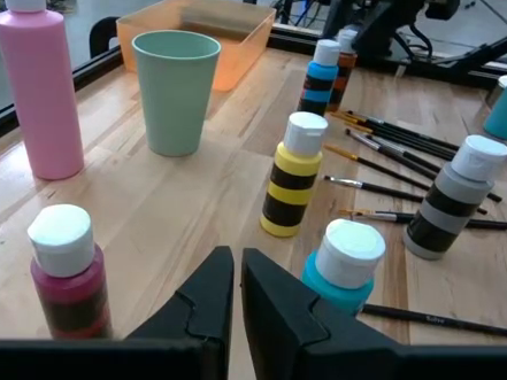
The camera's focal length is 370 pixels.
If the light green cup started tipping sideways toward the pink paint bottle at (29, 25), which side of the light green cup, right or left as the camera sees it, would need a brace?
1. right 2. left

2.

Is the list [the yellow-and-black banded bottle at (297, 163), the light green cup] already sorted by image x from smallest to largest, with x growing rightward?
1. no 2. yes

1.

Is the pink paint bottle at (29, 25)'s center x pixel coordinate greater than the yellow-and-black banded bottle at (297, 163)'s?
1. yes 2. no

2.

